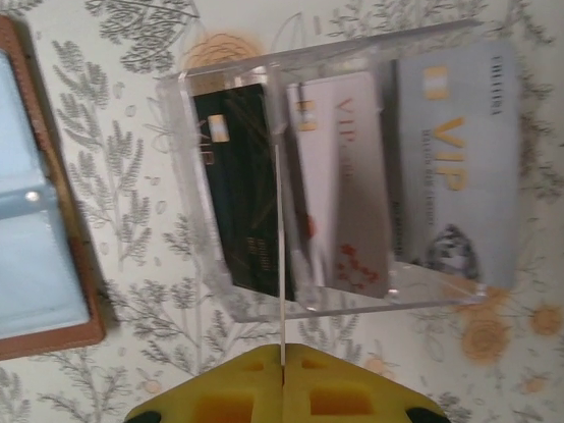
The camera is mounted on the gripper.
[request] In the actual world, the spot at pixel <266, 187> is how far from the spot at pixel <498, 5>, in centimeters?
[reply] 14.1
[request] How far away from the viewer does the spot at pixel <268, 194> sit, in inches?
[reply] 6.2
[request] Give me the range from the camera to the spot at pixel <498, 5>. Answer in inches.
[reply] 7.3
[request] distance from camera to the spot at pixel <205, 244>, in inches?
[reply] 8.1
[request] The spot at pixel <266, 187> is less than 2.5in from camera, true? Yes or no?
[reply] no
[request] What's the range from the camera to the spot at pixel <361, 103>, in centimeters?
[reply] 13.8
